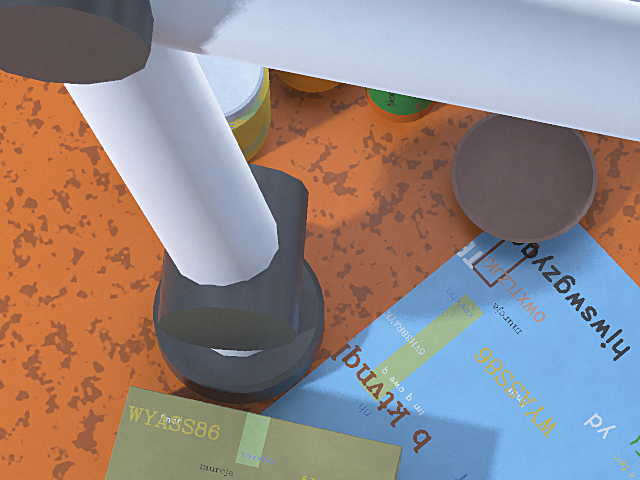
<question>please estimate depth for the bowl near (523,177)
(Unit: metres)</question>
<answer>1.8 metres</answer>
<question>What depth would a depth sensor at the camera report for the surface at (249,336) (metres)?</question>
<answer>1.6 metres</answer>
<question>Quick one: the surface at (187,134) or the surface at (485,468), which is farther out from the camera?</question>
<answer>the surface at (485,468)</answer>
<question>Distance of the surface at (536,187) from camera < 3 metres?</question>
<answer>yes</answer>
